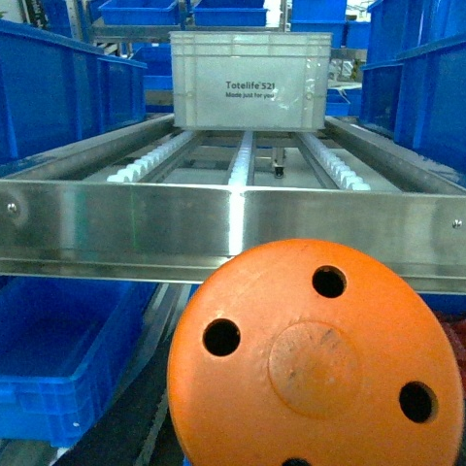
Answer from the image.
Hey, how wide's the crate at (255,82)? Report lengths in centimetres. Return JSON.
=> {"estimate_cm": 21.5}
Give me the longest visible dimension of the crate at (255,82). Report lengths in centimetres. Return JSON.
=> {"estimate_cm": 36.4}
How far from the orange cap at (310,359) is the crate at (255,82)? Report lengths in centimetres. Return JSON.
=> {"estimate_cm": 96.1}
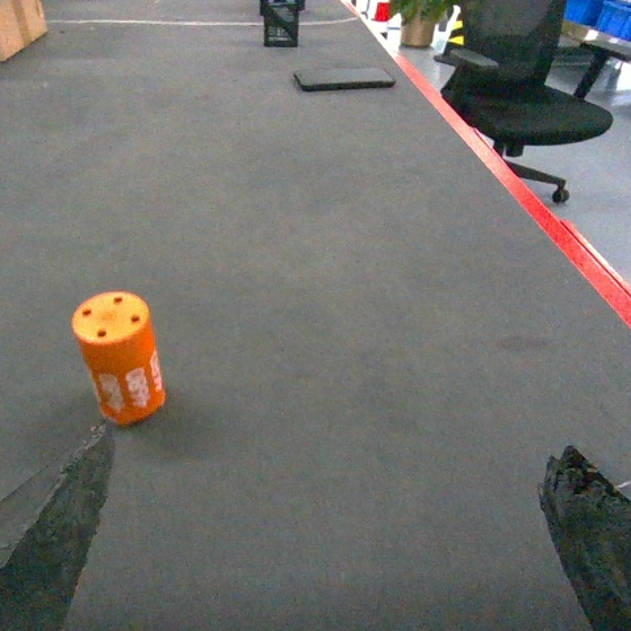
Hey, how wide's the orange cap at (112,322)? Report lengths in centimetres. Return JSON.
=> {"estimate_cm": 4.0}
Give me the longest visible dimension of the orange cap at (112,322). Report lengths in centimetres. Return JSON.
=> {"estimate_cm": 8.4}
